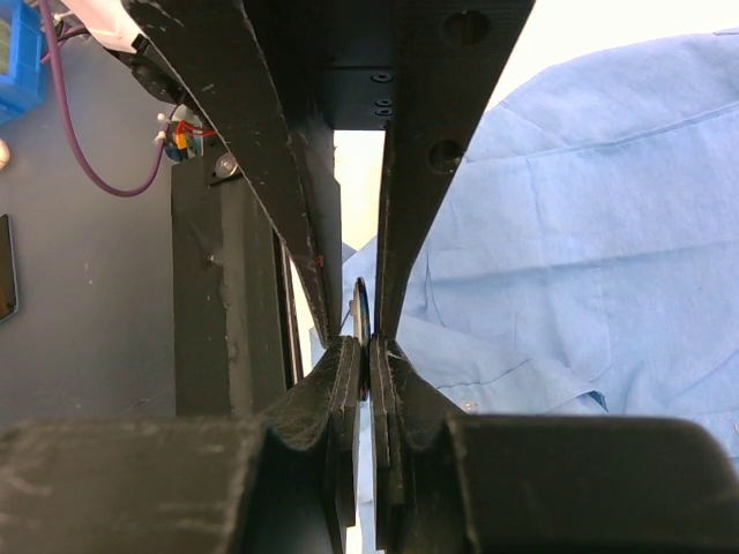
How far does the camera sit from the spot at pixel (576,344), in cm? About 33.1cm from the camera.
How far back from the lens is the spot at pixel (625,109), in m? Maybe 0.358m.
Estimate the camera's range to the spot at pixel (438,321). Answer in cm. Estimated at 33.7cm.
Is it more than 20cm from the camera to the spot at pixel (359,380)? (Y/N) N.
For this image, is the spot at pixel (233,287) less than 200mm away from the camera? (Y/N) N.
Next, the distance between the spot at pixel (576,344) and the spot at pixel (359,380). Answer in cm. Estimated: 26.5cm.
